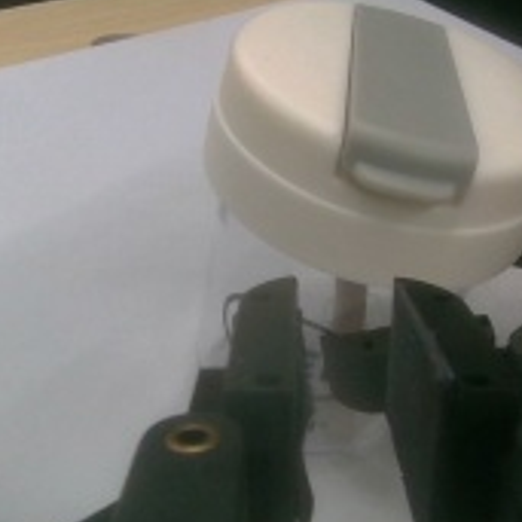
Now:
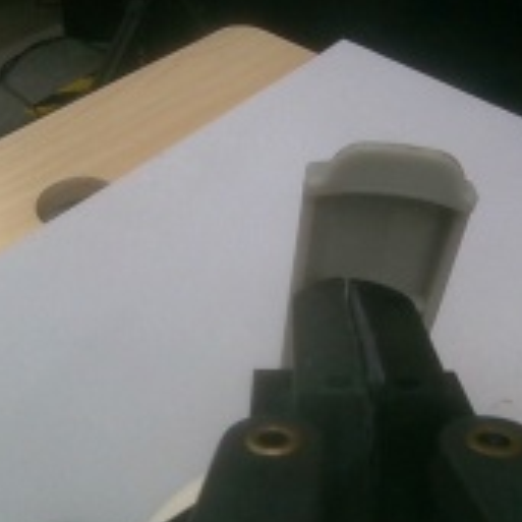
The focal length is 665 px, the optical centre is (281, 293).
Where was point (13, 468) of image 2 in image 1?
[62, 189]
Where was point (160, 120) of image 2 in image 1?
[196, 11]
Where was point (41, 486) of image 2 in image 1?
[86, 204]
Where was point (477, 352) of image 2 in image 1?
hidden
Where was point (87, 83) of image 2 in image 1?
hidden
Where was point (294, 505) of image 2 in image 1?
on the gripper
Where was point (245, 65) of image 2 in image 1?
out of view
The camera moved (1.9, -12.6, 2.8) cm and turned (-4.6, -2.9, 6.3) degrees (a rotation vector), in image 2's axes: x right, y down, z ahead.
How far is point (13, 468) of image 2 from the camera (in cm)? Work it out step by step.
In image 1: (62, 189)
Lens distortion: small
Corrected for the turn = (62, 189) rotated by (4.6, 2.9, -6.3) degrees = (83, 159)
Parallax in y = 159 - 468 = -309 px
Pixels from centre = 159 - 293 = -134 px
Depth = (focal length × move down - pixels from centre × move ahead) / parallax = (665 × (-12.6) - (-134) × 2.8) / (-309) = (-8379 - (-375.2)) / (-309) = -8003.8 / (-309) = 25.9 cm
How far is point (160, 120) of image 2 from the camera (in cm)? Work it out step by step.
In image 1: (196, 11)
Lens distortion: small
Corrected for the turn = (196, 11) rotated by (4.6, 2.9, -6.3) degrees = (193, -42)
Parallax in y = -42 - 120 = -162 px
Pixels from centre = -42 - 293 = -335 px
Depth = (focal length × move down - pixels from centre × move ahead) / parallax = (665 × (-12.6) - (-335) × 2.8) / (-162) = (-8379 - (-938)) / (-162) = -7441 / (-162) = 45.9 cm
